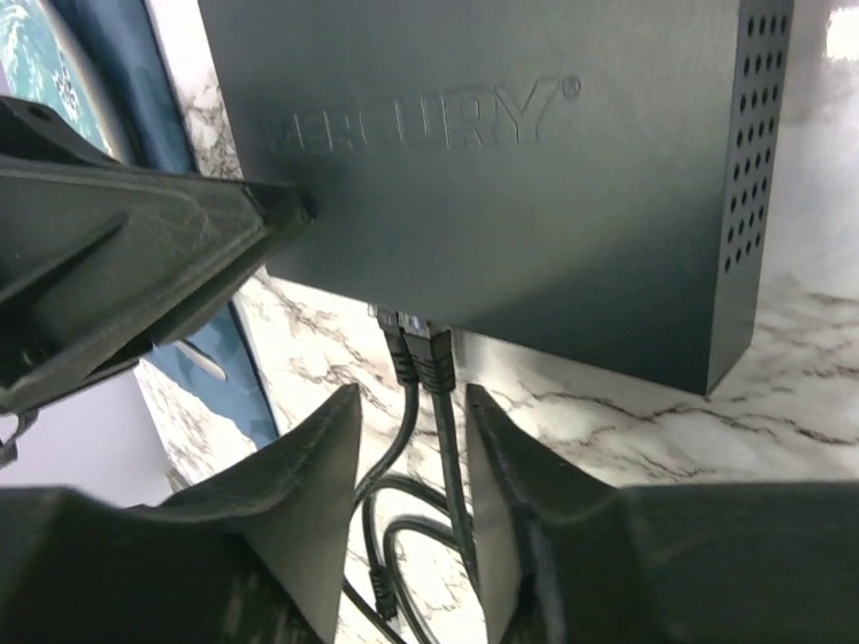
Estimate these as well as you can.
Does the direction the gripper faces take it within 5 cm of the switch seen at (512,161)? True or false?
False.
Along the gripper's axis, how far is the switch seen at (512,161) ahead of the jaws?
0.9 cm.
